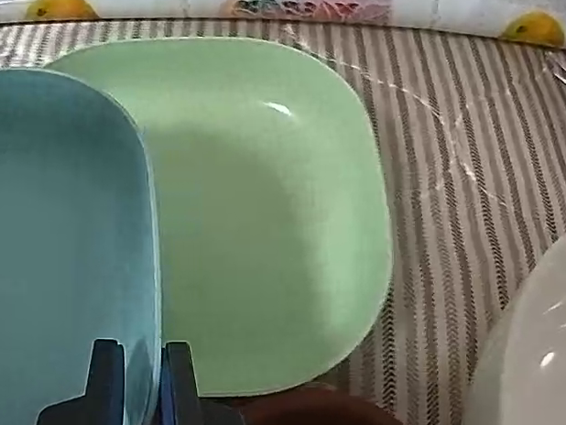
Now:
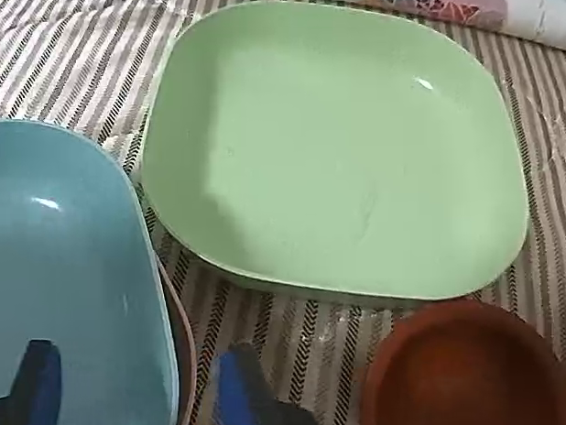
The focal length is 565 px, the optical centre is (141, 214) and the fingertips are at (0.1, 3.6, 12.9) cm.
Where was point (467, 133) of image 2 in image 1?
[327, 166]
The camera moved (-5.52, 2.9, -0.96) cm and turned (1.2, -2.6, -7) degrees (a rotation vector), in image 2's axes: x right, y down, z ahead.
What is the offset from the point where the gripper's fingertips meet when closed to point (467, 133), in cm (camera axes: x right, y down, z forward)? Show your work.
In image 1: (327, 166)
Lens distortion: too large to triangulate
Estimated depth ≈ 21.0 cm
Right of the camera ≈ 13.9 cm
Down from the camera ≈ -3.5 cm
From the fingertips = (right, down, depth) - fingertips = (13.9, -3.5, 21.0) - (0.1, 3.6, 12.9) = (13.8, -7.1, 8.1) cm
Would the fingertips close on that exact spot? no
